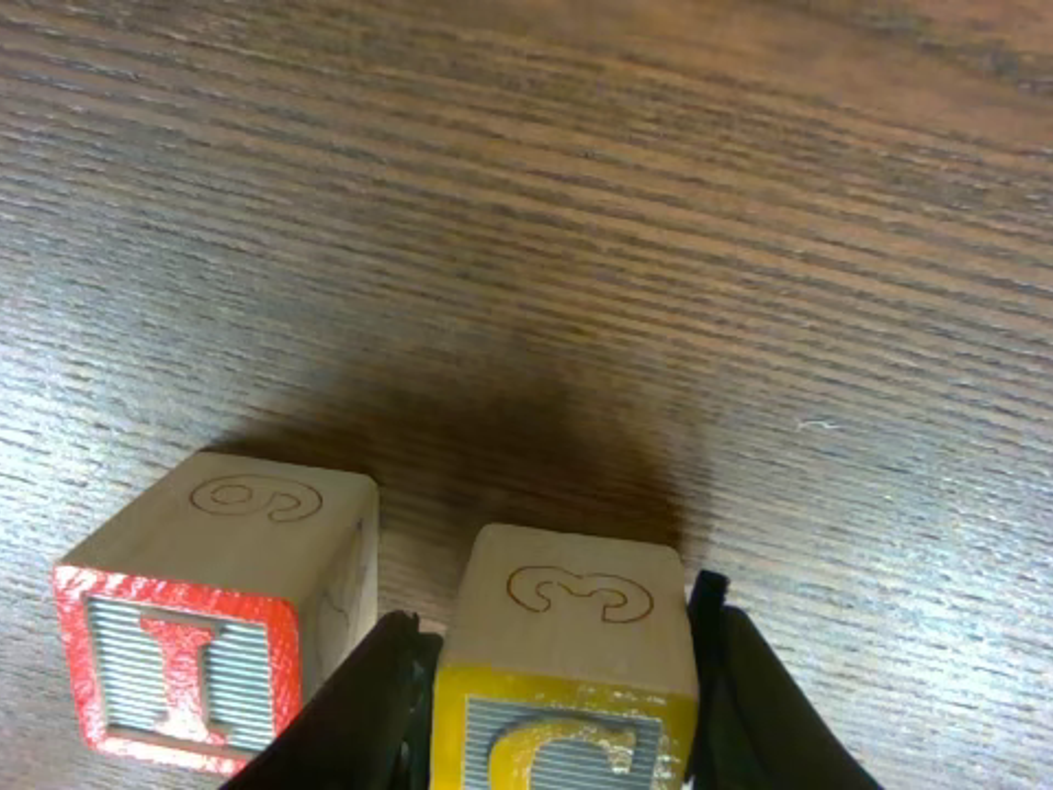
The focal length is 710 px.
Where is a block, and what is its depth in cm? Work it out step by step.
Position in the image: (567, 668)
Edges: (442, 657), (692, 657)
Apparent span = 692 - 442 = 250 px
True span ≈ 2.8 cm
Distance from the camera = focal length · true span / apparent span = 710 · 2.8 / 250 = 8.0 cm
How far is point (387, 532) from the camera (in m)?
0.110
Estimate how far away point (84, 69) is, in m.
0.091
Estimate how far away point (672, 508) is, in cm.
10.3
